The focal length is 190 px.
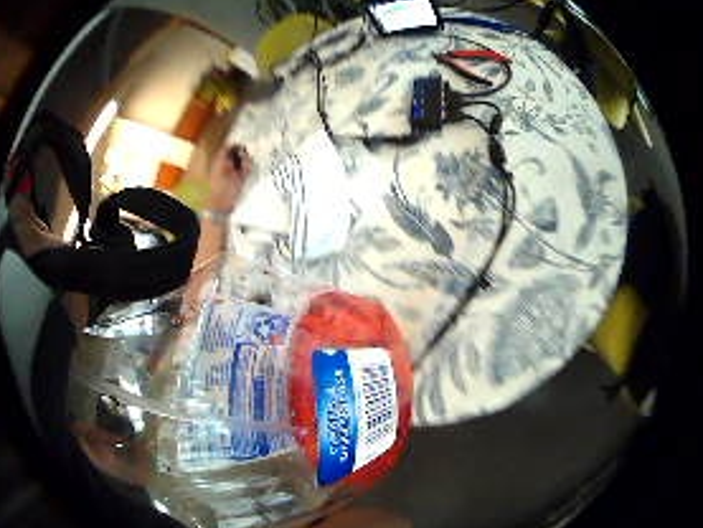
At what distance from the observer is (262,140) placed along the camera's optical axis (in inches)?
14.24

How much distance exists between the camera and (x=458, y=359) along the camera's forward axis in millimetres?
166

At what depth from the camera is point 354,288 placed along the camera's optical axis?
0.23 m

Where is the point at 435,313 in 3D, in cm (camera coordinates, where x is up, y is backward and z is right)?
(-5.0, -18.2, 8.5)

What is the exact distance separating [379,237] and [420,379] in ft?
0.54

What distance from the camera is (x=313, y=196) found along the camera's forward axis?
21.8 centimetres

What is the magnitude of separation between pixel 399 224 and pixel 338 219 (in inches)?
2.67

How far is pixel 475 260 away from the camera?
0.17 meters

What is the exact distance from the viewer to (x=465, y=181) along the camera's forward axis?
173mm

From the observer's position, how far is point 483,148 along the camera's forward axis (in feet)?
0.53

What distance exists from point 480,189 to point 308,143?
225mm

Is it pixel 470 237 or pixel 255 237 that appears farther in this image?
pixel 255 237

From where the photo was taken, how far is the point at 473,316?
0.16 m

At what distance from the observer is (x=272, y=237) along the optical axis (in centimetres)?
23.9

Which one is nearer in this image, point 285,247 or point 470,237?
point 470,237

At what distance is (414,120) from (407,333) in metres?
0.24

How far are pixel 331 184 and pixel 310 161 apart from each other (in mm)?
53

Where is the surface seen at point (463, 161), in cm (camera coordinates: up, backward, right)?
(11.0, -17.3, 12.1)

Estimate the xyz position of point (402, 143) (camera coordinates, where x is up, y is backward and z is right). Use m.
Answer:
(0.145, -0.203, 0.063)

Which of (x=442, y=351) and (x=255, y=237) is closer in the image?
(x=442, y=351)

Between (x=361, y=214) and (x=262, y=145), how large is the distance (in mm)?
319
